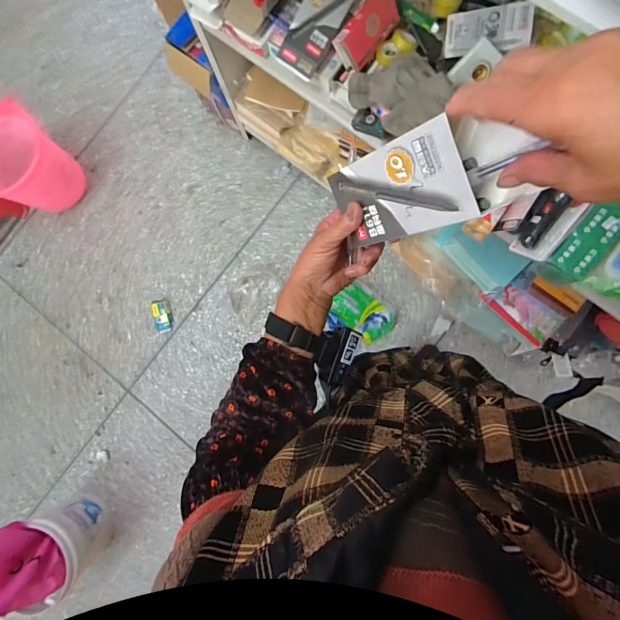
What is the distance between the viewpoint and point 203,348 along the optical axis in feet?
4.580

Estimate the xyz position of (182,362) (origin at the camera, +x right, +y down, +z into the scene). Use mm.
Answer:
(-485, 196, 1390)

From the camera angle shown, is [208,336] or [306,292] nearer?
[306,292]

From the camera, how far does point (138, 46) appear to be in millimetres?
1476

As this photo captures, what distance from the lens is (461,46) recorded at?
29.34 inches

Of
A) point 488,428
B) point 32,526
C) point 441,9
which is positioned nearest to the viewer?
point 488,428

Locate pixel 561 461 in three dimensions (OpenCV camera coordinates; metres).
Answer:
(0.162, 0.098, 0.251)

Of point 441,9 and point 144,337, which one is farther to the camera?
point 144,337

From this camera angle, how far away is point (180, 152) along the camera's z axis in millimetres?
1448

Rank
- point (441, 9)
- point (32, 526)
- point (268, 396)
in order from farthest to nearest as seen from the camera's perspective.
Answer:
point (32, 526) > point (441, 9) > point (268, 396)

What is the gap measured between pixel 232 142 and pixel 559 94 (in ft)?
4.719

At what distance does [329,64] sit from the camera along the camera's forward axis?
29.96 inches

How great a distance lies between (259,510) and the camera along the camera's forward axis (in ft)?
0.835

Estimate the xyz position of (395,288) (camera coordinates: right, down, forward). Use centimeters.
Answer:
(30.9, -8.1, 136.9)

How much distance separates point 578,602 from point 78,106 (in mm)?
1966

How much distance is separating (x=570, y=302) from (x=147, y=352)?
4.442 ft

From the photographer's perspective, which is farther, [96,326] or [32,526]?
[96,326]

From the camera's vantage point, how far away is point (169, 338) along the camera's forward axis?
1399 millimetres

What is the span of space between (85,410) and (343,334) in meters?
1.347

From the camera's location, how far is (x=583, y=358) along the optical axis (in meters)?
1.097

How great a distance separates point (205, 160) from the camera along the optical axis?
4.727ft

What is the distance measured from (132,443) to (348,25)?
1.453 metres

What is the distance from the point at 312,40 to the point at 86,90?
4.156 ft
